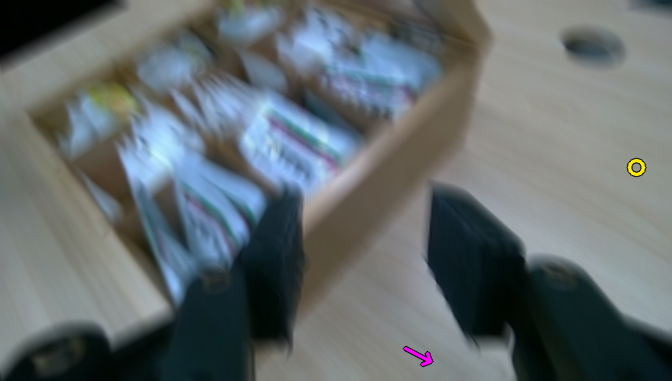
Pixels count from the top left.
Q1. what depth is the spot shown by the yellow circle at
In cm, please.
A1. 23.7

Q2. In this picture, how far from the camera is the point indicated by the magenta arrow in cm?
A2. 18.6

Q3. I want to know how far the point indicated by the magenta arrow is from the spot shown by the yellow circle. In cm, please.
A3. 19.7

